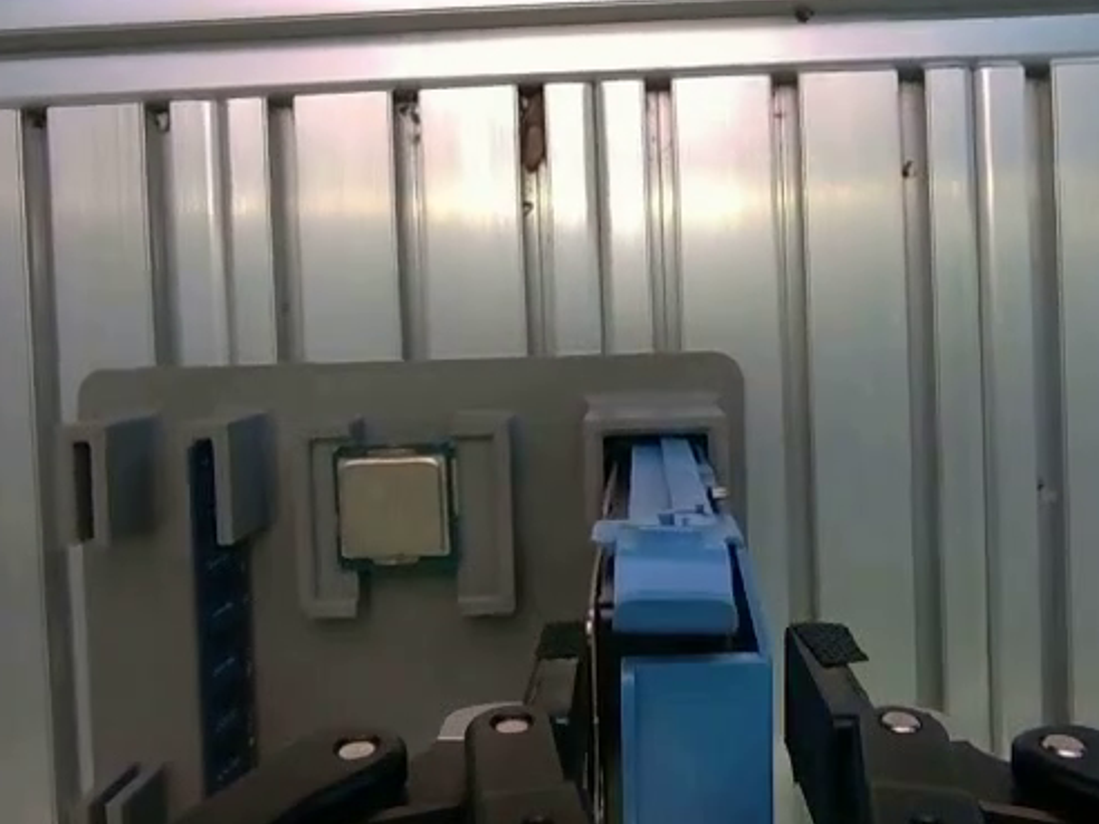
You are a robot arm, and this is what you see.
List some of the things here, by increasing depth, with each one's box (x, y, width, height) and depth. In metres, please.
1. dark blue RAM module: [188, 440, 69, 355], 0.257 m
2. cpu chip: [337, 449, 114, 116], 0.259 m

